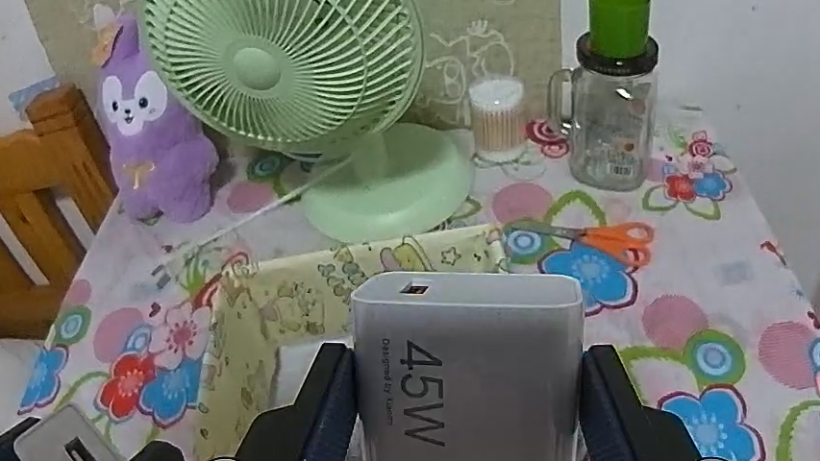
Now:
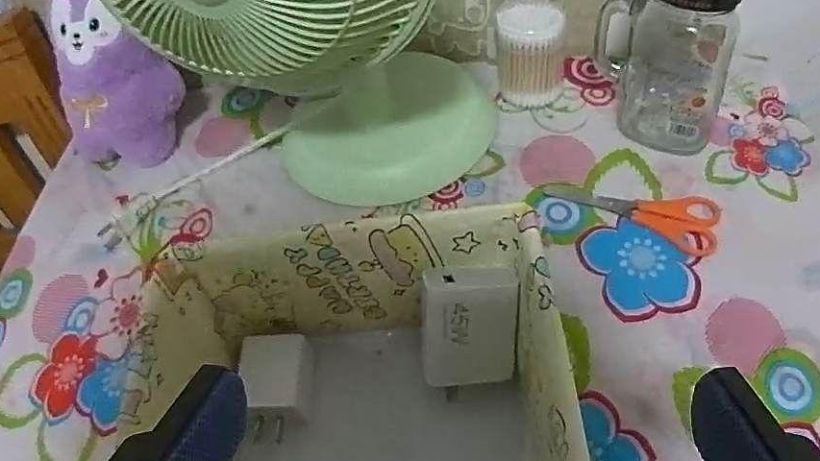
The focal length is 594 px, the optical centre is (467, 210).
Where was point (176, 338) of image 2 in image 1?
[236, 337]
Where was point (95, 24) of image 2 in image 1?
[144, 102]
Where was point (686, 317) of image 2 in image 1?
[626, 311]
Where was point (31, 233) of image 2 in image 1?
[85, 277]
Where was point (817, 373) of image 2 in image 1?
[737, 346]
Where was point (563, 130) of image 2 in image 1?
[527, 178]
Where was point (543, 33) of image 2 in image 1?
[507, 101]
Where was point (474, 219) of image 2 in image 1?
[456, 237]
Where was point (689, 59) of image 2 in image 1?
[625, 113]
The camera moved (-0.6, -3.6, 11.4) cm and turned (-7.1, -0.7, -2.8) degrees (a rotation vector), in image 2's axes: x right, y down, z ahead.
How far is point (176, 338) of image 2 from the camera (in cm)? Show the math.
Same point in image 1: (236, 337)
Lens distortion: too large to triangulate
Estimated depth ~ 27.3 cm
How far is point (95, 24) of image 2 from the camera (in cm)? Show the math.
Same point in image 1: (144, 102)
Lens distortion: too large to triangulate
Estimated depth ~ 40.1 cm
